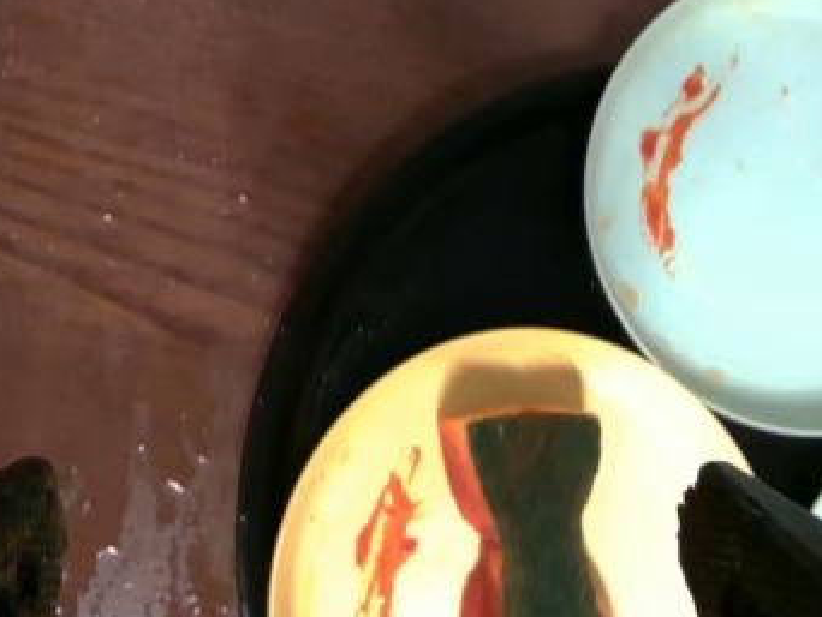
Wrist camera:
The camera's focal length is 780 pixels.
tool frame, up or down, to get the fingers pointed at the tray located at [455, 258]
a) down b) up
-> a) down
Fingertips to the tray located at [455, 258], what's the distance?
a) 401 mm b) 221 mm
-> b) 221 mm
